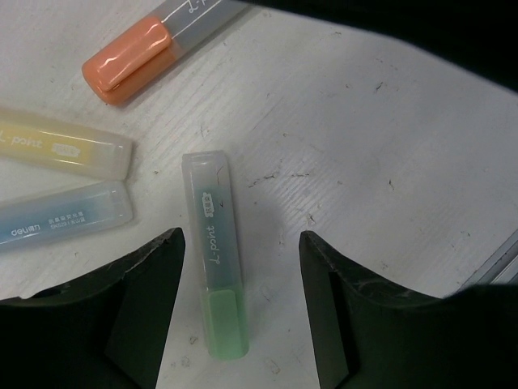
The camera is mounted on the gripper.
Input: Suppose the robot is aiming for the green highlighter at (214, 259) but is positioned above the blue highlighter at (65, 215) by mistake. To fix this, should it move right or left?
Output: right
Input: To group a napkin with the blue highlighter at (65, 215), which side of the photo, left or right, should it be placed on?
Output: left
